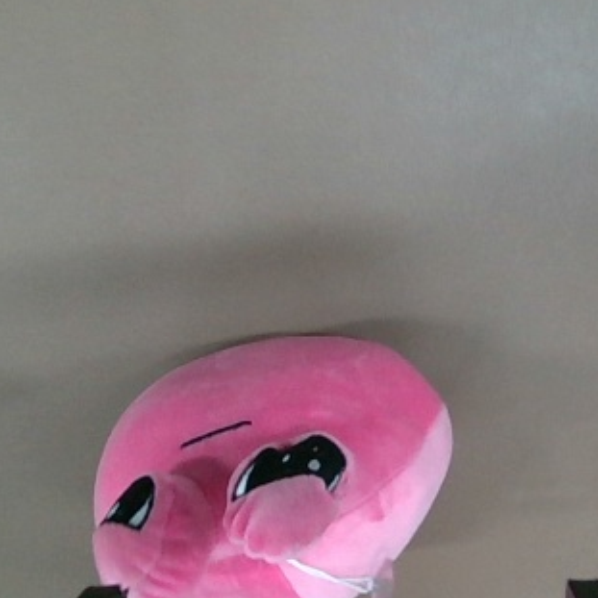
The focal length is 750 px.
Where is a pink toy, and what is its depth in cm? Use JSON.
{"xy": [270, 475], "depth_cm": 28.7}
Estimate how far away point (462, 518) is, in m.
0.481
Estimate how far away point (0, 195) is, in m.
0.436
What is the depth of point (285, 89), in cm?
42.1
